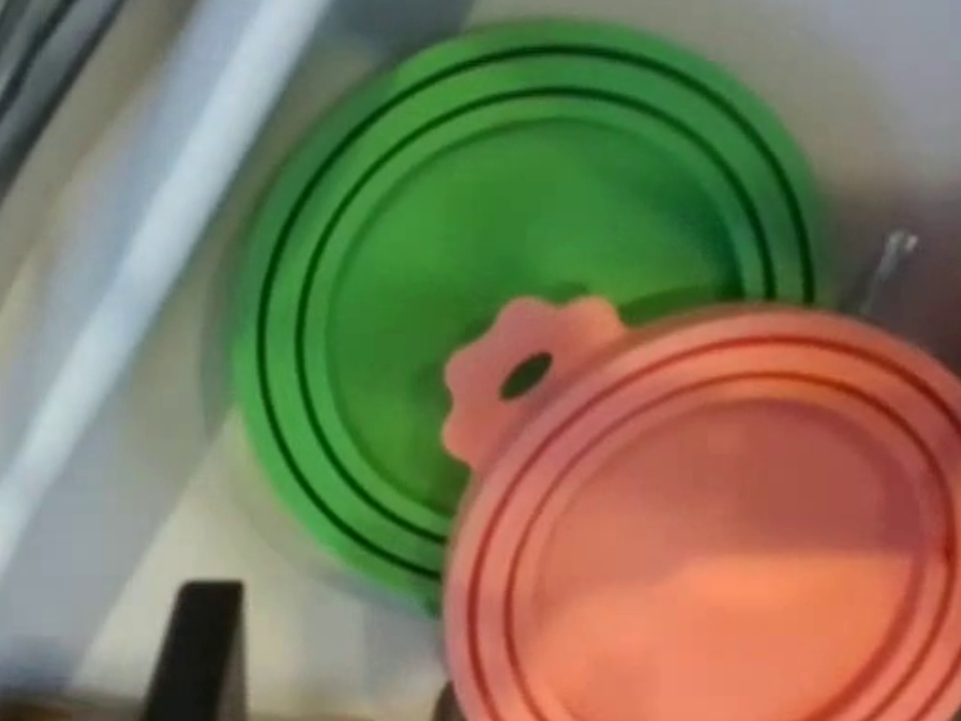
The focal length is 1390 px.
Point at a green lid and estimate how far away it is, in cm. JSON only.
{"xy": [559, 163], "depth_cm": 19.1}
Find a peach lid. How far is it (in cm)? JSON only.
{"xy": [734, 528], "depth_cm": 20.9}
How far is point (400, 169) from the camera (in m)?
0.187
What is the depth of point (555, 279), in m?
0.198
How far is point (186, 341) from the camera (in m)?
0.197
